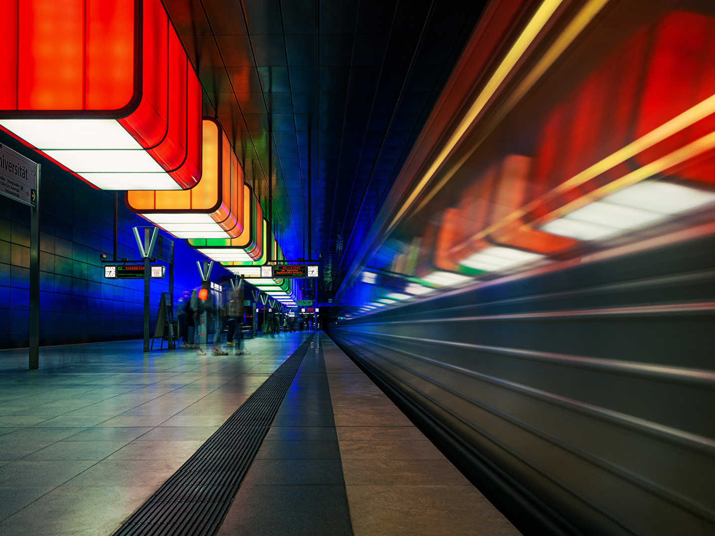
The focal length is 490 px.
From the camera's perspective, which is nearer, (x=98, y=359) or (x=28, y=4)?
(x=28, y=4)

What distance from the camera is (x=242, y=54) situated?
8.50 meters

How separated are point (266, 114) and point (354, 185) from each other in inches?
233

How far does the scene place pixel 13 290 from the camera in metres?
15.2

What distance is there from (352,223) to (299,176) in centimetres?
716

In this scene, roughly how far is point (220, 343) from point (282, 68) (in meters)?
9.51

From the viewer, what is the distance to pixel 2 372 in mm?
8168

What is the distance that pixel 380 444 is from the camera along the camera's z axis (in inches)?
131

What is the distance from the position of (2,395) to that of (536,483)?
606cm

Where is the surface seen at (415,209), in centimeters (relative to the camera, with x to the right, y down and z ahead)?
(54, -54, 455)

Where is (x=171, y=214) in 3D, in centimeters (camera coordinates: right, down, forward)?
(-402, -115, 1045)

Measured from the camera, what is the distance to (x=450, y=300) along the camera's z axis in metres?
3.44

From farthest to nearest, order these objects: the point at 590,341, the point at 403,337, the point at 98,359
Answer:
the point at 98,359 > the point at 403,337 > the point at 590,341

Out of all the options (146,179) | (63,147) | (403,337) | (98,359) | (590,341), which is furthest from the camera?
(98,359)

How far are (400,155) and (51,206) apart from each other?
12781 millimetres

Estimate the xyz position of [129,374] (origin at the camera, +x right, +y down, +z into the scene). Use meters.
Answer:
(-3.73, 1.75, 7.93)

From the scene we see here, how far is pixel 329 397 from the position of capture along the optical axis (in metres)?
5.56

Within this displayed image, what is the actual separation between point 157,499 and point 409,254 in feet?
10.8

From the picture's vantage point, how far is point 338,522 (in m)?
2.05

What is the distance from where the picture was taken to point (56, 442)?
3398mm

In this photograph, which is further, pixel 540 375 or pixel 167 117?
pixel 167 117

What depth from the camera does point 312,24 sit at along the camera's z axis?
7.66 metres

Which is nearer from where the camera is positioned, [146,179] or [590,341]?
[590,341]
